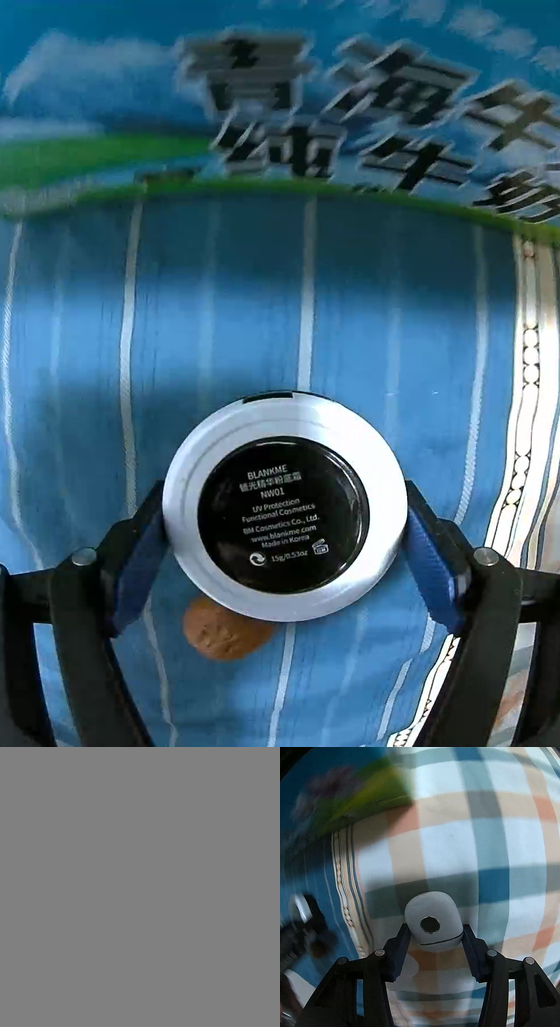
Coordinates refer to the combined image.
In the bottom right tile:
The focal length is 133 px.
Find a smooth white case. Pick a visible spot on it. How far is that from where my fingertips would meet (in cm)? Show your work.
Where the fingertips would meet: at (436, 930), depth: about 12.9 cm
Smooth white case: at (434, 921), depth: about 10.5 cm
Ahead = object depth - fingertip depth = 10.5 - 12.9 = -2.4 cm
Right of the fingertips: about -0.2 cm
Down from the fingertips: about -1.4 cm
Distance = sqrt(ahead^2 + right^2 + down^2) = sqrt((-2.4)^2 + (-0.2)^2 + (-1.4)^2) = 2.8 cm
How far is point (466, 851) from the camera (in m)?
0.106
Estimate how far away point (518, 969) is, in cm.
6.1
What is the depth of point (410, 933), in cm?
11.5
